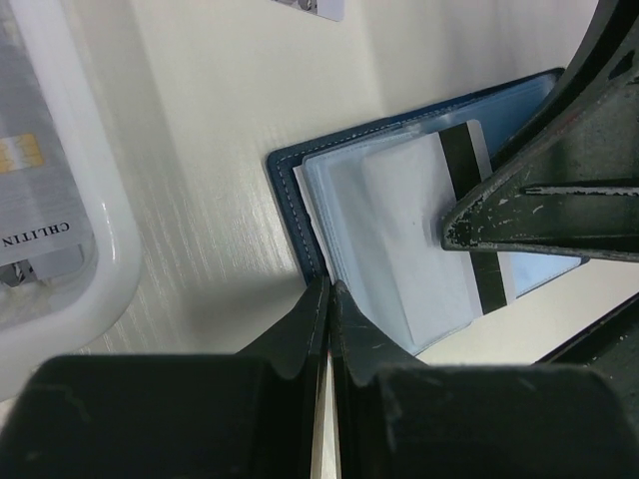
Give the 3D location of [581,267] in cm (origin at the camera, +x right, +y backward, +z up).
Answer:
(15.9, -24.0, -1.7)

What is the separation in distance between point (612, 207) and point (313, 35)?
12.5cm

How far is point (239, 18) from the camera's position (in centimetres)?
13.6

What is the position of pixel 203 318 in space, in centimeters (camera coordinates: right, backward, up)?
(-4.2, -13.5, -2.7)

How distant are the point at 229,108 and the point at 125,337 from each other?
3.30 inches

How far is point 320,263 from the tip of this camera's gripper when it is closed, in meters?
0.010

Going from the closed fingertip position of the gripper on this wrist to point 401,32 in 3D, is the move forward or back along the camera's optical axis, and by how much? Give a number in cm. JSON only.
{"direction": "forward", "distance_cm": 2.0}

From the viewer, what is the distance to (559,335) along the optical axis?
232 millimetres

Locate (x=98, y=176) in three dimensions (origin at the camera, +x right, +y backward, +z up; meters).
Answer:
(-0.049, -0.083, 0.014)

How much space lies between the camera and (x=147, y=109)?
4.87 inches

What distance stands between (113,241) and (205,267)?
0.165 ft

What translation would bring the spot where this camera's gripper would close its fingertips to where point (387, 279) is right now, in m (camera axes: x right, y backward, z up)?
(0.024, -0.007, 0.003)

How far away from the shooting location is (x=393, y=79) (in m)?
0.168

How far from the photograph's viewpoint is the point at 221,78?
0.134m

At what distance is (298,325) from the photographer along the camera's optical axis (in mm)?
96

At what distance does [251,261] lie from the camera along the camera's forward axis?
0.465ft

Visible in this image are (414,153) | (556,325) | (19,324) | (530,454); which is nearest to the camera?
(530,454)

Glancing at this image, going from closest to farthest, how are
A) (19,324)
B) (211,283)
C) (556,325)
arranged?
(19,324) < (211,283) < (556,325)

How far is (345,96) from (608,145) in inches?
3.72

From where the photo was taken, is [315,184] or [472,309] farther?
[472,309]

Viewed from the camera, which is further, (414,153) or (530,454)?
(414,153)

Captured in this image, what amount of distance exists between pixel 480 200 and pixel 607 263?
16.9cm

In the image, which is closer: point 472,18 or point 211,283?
point 211,283

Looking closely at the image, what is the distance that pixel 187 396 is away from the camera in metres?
0.032

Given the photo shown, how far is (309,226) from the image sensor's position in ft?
0.483

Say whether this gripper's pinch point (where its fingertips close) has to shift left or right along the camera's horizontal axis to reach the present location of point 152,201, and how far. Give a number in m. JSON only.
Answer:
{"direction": "left", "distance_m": 0.057}

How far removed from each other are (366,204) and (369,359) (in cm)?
8.5
